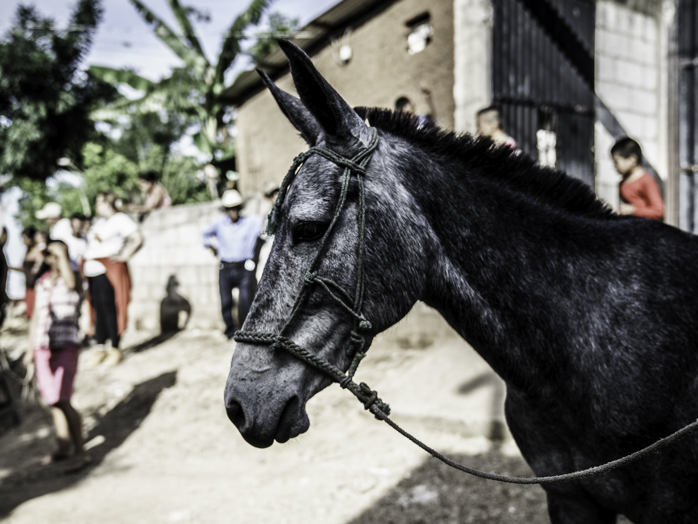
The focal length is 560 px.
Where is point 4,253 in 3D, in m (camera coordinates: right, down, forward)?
(-3.49, -0.08, 5.48)

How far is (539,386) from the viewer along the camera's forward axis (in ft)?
5.68

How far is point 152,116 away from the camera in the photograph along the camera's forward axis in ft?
74.9

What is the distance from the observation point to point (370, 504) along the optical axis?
3.88 m

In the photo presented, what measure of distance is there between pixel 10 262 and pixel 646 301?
19819 mm

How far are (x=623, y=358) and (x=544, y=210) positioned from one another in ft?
1.65

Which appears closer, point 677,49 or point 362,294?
point 362,294

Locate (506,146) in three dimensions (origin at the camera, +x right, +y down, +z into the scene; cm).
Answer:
(51, -37, 189)

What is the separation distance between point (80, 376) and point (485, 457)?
579 cm

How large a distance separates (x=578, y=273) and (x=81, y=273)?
26.3ft

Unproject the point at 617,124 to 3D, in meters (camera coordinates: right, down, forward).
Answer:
(3.95, -2.03, 8.75)

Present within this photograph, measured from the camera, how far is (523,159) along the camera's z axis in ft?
6.26

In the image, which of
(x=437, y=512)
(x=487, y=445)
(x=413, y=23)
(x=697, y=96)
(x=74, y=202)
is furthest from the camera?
(x=74, y=202)

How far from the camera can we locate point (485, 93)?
7104 millimetres

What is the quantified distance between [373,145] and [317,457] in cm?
366

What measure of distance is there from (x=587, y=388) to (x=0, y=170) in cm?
2350

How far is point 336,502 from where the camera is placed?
3946 mm

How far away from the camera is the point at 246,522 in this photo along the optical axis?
149 inches

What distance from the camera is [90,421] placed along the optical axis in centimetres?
631

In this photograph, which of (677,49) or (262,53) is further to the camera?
(262,53)

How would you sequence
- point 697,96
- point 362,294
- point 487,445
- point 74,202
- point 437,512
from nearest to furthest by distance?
point 362,294 < point 437,512 < point 487,445 < point 697,96 < point 74,202

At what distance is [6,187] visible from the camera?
21403mm
